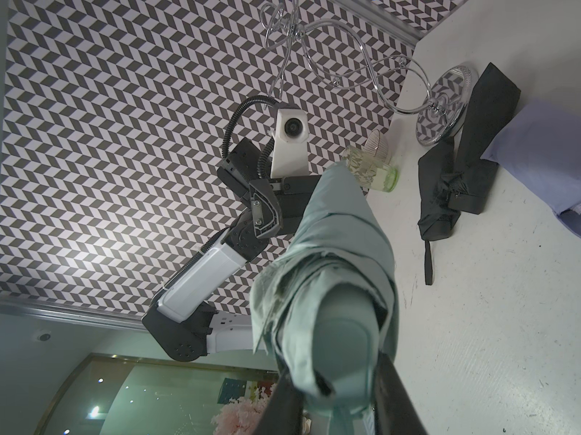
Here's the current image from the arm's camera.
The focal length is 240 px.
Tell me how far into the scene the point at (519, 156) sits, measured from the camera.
It's 23.9 cm away.

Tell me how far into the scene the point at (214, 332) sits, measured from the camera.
It's 45.9 cm away.

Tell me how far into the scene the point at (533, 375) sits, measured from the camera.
It's 20.4 cm away.

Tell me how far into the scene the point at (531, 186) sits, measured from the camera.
It's 22.7 cm away.

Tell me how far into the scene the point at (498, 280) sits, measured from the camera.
It's 26.0 cm away.

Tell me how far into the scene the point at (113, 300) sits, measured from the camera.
It's 81.0 cm away.

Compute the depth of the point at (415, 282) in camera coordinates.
The point at (415, 282) sits about 39.9 cm away.

